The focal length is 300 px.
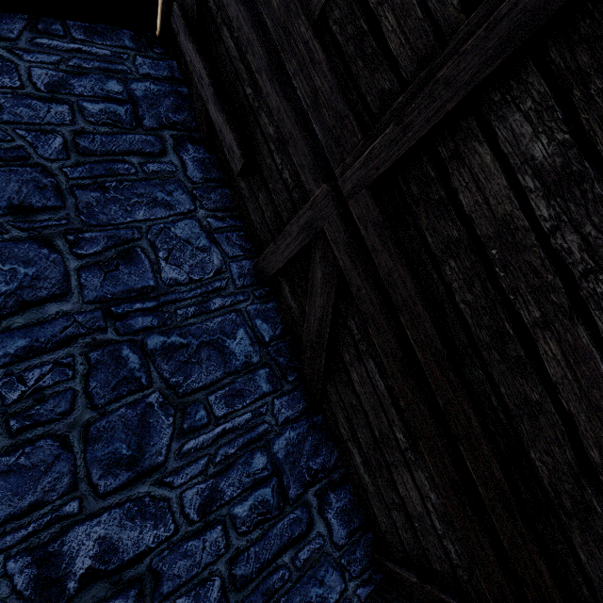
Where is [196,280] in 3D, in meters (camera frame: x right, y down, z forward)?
(-0.94, -0.19, 2.71)

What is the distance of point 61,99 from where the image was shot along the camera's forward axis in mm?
2613

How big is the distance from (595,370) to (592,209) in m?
0.61

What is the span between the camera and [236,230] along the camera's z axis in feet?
10.0

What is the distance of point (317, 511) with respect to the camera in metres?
2.61

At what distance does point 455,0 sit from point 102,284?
2.65 meters

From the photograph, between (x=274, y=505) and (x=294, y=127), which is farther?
(x=274, y=505)

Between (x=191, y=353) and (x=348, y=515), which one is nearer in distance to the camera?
(x=191, y=353)

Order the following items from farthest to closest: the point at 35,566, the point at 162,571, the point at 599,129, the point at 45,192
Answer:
the point at 45,192
the point at 162,571
the point at 35,566
the point at 599,129

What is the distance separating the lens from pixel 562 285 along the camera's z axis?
46.3 inches

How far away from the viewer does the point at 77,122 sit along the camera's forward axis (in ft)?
8.60

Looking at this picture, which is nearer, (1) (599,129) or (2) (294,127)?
(1) (599,129)

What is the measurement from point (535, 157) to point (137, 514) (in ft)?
9.66

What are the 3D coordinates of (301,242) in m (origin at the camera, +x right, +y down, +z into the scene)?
(0.00, -0.44, 2.28)

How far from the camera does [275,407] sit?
2709 mm

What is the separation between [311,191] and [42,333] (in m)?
2.08

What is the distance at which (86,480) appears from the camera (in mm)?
1962

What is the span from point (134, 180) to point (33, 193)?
73 centimetres

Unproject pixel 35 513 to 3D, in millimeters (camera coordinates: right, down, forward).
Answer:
(-1598, 1276, 1811)

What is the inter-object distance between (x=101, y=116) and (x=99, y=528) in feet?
10.7

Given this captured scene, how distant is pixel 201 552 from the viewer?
2.14 meters

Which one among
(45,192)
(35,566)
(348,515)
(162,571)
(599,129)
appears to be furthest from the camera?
(348,515)

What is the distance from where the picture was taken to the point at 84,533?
1.89 meters
